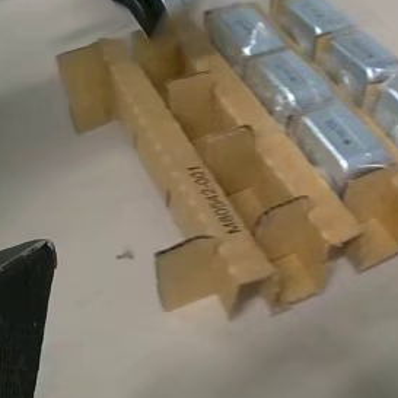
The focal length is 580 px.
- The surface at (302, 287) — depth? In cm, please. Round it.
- 26 cm
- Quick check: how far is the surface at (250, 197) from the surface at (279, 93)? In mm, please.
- 55 mm
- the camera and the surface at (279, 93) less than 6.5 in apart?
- no
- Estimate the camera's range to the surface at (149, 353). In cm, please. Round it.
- 25 cm
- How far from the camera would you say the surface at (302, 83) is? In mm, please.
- 295 mm
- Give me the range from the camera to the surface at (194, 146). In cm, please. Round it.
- 29 cm
